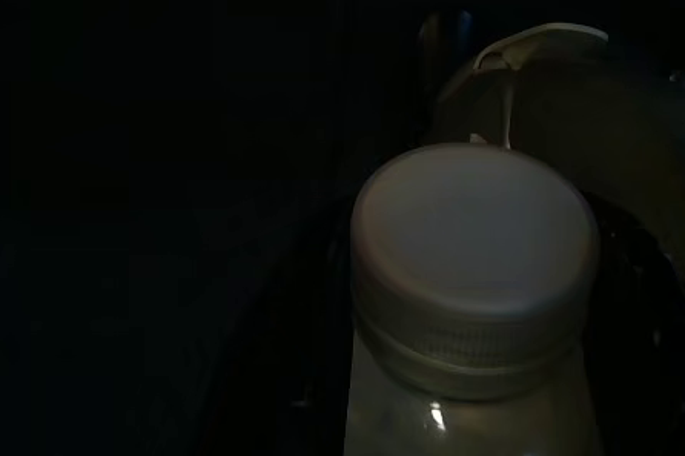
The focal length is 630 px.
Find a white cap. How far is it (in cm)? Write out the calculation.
Position in the image: (476, 243)
Edges: (475, 145), (475, 398)
Size in pixels = 398 - 145 = 253 px
Physical size ≈ 3.8 cm
Distance from the camera = focal length × physical size / size in pixels = 630 × 3.8 / 253 = 9.5 cm
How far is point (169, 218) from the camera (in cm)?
51.2
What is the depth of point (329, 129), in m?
0.53
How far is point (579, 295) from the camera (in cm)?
8.3
